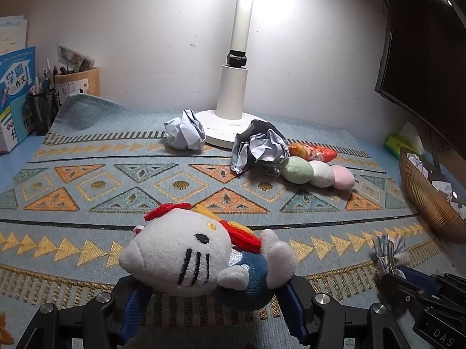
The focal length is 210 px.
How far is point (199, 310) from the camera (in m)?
0.131
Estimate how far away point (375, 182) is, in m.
0.297
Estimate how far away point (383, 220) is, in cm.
22.0
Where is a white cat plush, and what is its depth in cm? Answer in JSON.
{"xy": [204, 265], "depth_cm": 8.4}
